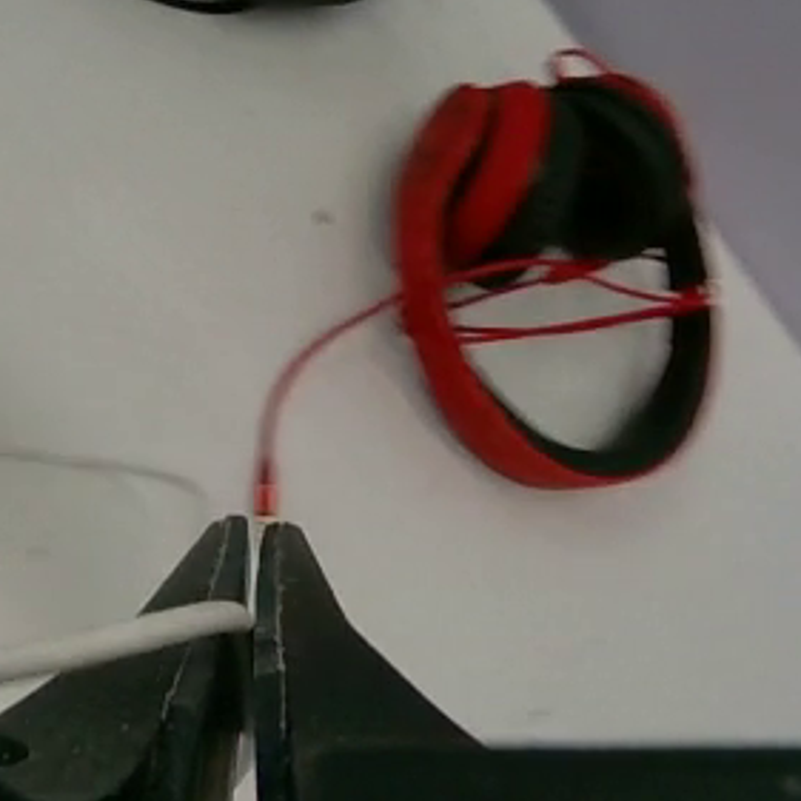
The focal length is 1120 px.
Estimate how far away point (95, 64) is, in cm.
46.1
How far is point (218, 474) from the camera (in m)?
0.434
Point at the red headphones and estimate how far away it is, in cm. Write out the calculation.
Position in the image: (574, 166)
Endpoints: (519, 84), (586, 486)
Size in the image = √((586 − 519)² + (486 − 84)²) = 408 px
Physical size ≈ 17.0 cm
Distance = focal length × physical size ÷ size in the image = 1120 × 17.0 ÷ 408 = 46.7 cm
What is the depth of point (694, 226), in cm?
53.2
